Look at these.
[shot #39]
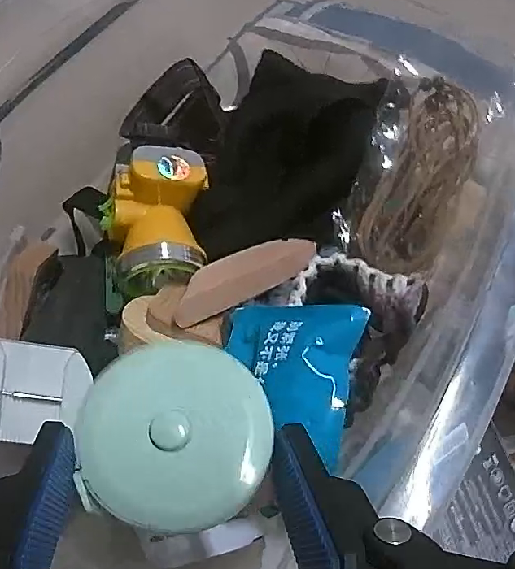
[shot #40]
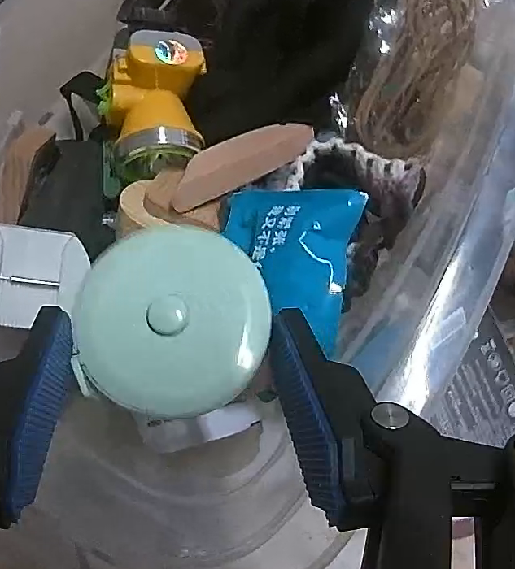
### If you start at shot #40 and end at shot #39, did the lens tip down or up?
up

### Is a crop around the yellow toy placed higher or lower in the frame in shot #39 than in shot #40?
lower

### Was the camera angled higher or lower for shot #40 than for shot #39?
lower

